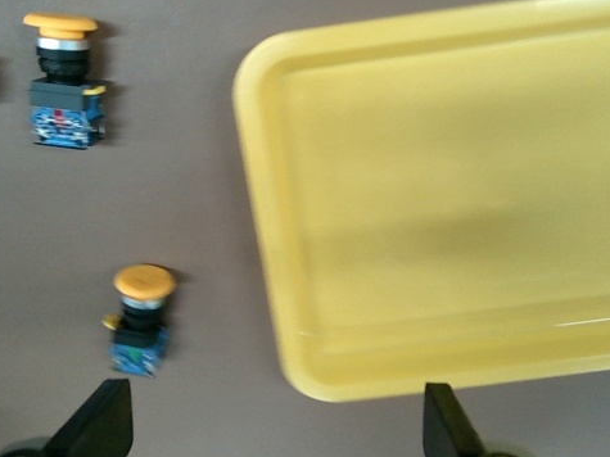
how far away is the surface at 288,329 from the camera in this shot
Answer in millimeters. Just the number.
354
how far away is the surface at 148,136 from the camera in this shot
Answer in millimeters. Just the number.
337
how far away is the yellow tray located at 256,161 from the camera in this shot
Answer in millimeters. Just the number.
311
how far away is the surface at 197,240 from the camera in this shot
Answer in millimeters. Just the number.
363
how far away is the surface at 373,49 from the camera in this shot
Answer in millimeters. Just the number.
297
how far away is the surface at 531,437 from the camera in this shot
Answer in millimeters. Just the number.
422
